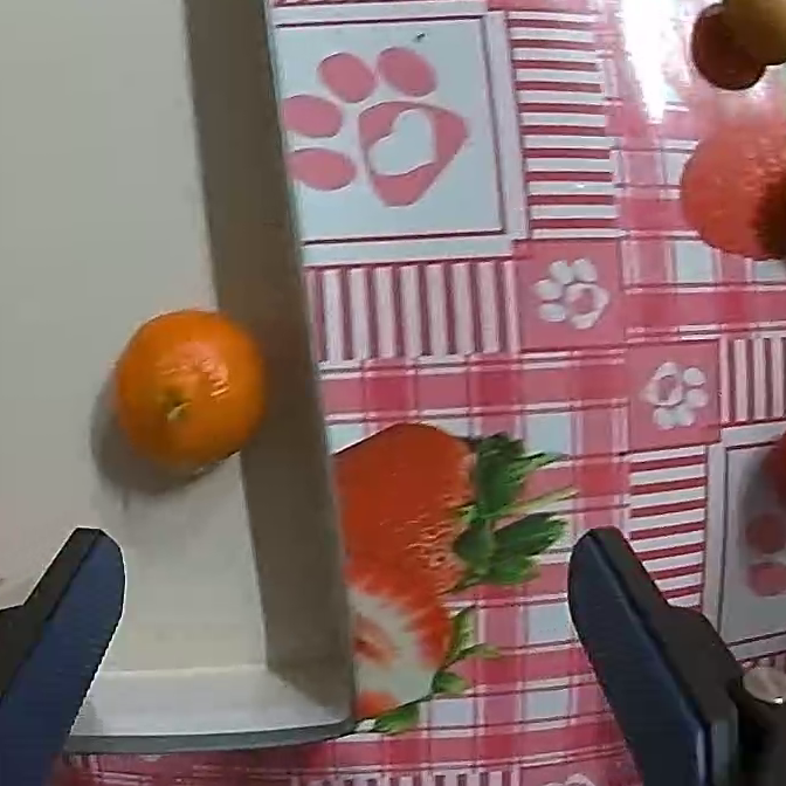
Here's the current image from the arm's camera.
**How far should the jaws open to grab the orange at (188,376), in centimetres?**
3.4cm

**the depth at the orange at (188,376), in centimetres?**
It's about 15.4cm away.

